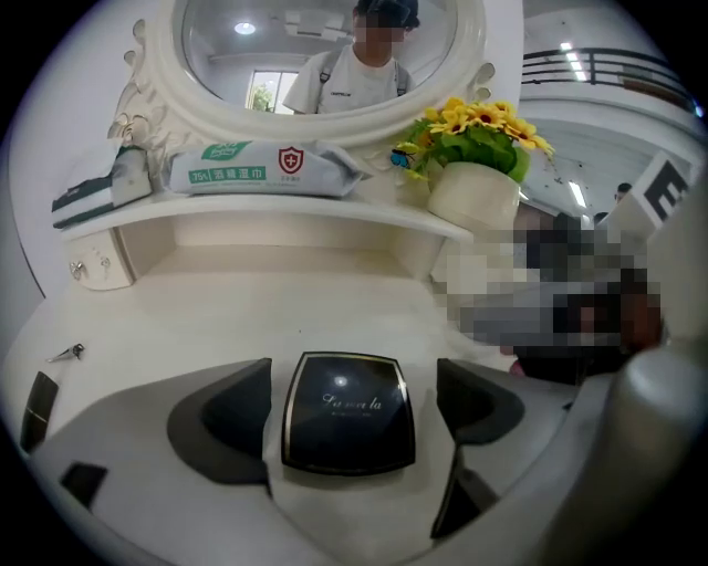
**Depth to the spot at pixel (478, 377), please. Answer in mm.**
66

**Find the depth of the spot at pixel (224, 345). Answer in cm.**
10.5

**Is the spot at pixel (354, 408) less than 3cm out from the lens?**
no

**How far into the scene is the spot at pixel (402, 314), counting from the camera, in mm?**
172

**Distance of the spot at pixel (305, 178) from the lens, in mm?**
118

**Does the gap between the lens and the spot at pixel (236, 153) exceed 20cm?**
no

